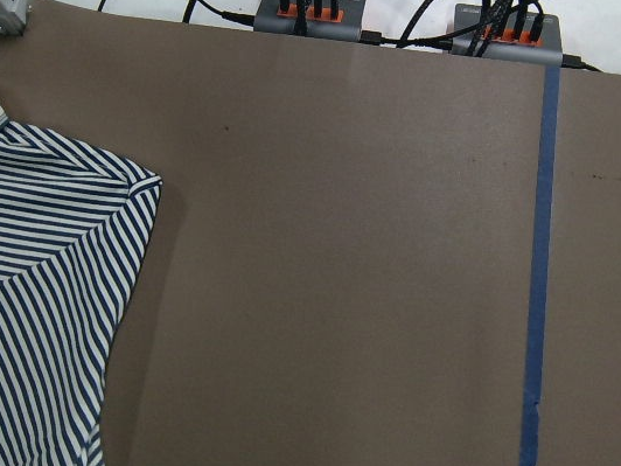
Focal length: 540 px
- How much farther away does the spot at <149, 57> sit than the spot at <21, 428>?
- 0.061m
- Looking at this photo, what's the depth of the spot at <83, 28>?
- 0.393m
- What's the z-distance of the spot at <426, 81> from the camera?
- 0.370m
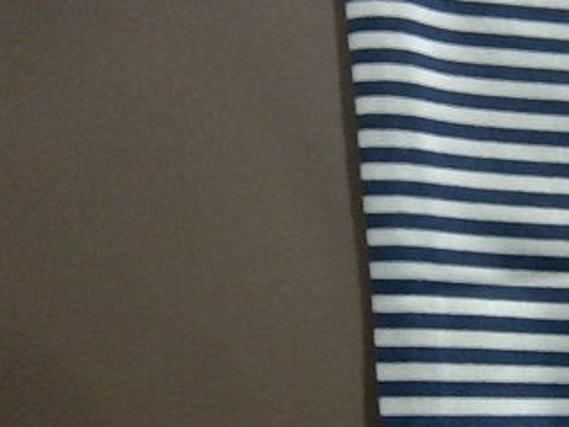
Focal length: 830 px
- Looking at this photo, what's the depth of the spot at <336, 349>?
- 0.159m
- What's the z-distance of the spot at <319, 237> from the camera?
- 0.161m
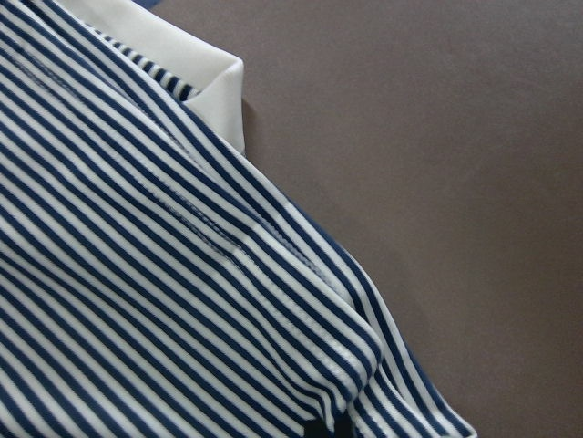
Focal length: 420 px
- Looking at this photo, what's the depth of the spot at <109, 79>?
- 0.178m
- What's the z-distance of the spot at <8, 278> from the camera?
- 0.164m
